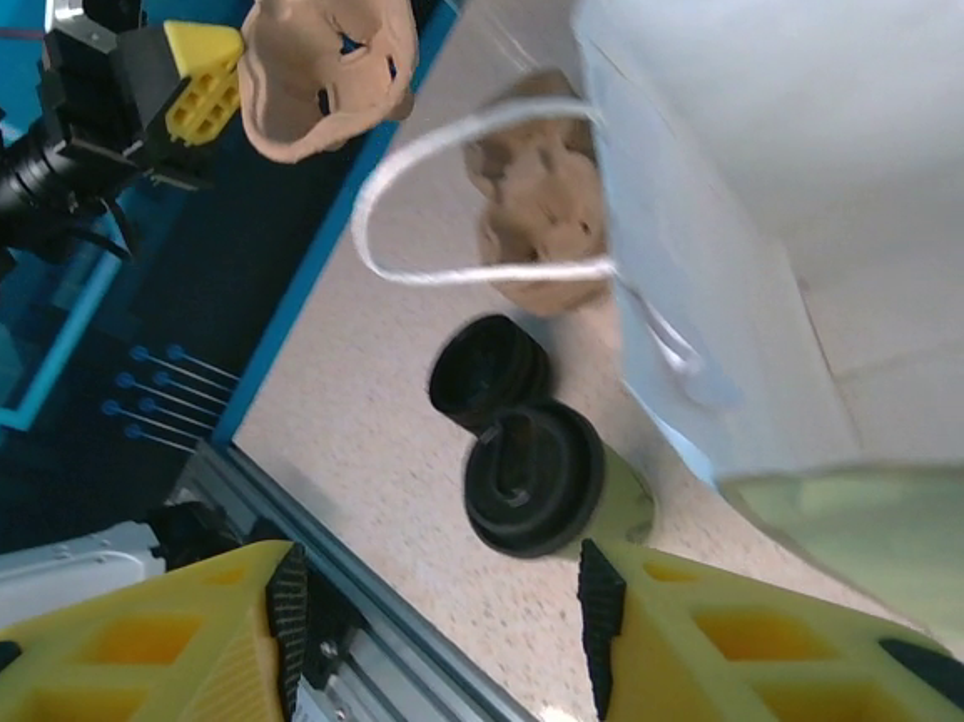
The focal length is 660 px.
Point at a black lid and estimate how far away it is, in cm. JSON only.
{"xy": [535, 467], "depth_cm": 34.9}
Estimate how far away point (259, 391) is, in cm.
81.5
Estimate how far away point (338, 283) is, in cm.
79.7
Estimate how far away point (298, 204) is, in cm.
88.3
